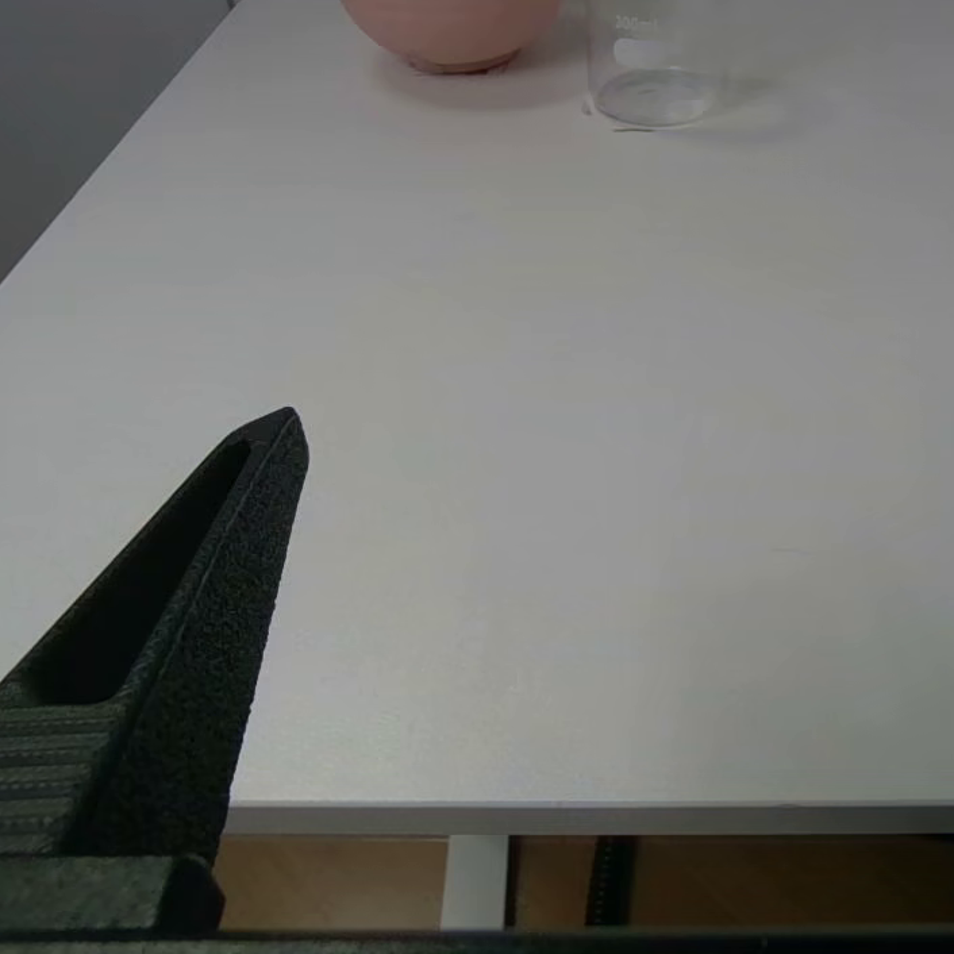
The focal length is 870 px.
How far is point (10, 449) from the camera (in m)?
0.31
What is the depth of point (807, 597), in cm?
25.0
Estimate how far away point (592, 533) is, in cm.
27.0
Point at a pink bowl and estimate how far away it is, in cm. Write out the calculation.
Pixel: (453, 23)
Endpoints: (360, 27), (547, 27)
Apparent size = 547 - 360 = 187 px
Physical size ≈ 10.4 cm
Depth = focal length · physical size / apparent size = 870 · 10.4 / 187 = 48.4 cm
